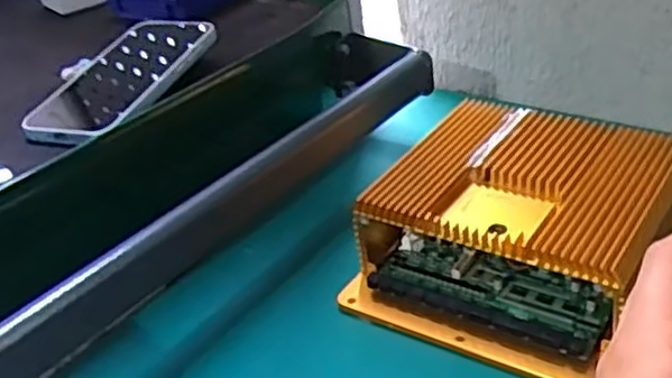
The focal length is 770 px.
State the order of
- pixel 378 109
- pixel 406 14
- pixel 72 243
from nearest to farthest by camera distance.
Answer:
1. pixel 72 243
2. pixel 378 109
3. pixel 406 14

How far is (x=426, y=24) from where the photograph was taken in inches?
29.36

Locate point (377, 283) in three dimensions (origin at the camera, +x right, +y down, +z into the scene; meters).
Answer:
(0.028, 0.061, 0.505)

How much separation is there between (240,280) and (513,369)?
213mm

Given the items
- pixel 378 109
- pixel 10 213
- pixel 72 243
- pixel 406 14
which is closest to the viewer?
pixel 10 213

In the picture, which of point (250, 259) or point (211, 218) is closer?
point (211, 218)

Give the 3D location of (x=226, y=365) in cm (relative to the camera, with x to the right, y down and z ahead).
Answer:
(-6.8, 11.1, 49.9)

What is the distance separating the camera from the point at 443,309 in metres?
0.486

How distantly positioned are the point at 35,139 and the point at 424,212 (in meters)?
0.261

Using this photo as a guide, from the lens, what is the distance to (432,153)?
0.528 metres

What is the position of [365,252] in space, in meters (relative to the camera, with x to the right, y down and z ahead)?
(0.021, 0.043, 0.525)

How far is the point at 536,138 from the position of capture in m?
0.531

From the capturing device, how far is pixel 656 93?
0.632 m

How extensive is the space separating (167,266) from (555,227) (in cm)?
24.2

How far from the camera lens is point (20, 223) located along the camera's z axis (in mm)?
506

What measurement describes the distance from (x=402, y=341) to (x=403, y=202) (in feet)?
0.287

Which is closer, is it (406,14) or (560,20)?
(560,20)

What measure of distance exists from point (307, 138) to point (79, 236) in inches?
6.76

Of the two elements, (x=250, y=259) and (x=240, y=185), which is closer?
(x=240, y=185)

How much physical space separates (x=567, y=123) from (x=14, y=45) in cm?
43.4

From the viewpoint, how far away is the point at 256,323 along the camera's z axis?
525 mm

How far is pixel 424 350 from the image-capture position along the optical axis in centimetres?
47.2

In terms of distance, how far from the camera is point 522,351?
447 millimetres
